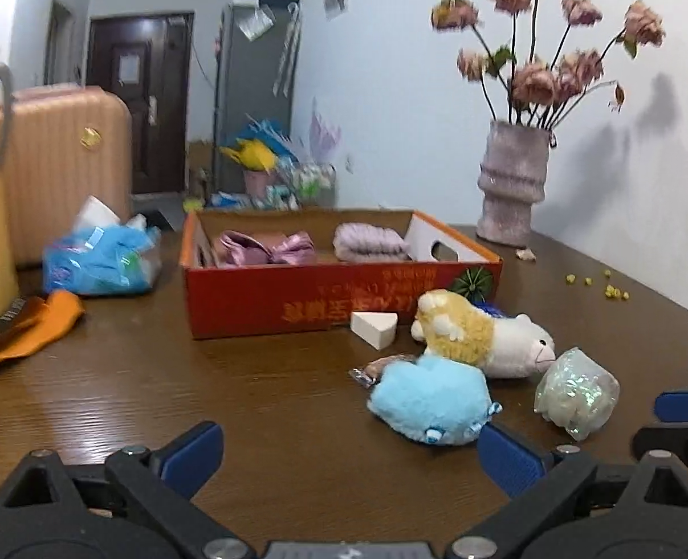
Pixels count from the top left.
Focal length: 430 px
The distance from the camera to point x=364, y=0 is 69.4 inches.
The distance from the camera to point x=252, y=499 is 8.5 inches.
The distance from the camera to point x=383, y=278 is 15.9 inches.
The distance from the camera to point x=262, y=317 is 15.1 inches.
